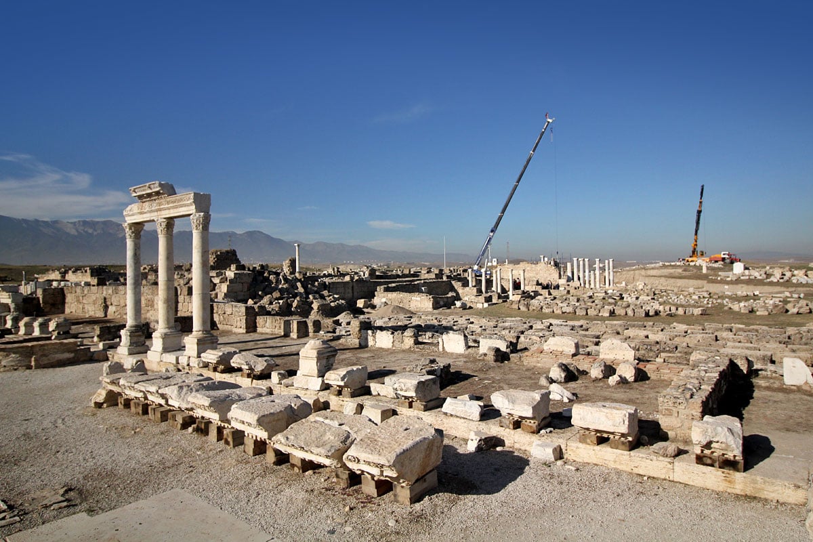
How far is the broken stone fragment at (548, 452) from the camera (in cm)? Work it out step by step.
Endpoints: (530, 452), (562, 452)
True span: about 40.6 cm
Span in the image = 562 - 530 = 32 px
Focal length: about 520 px
Distance from the camera = focal length * true span / span in the image = 520 * 40.6 / 32 = 659.8 cm
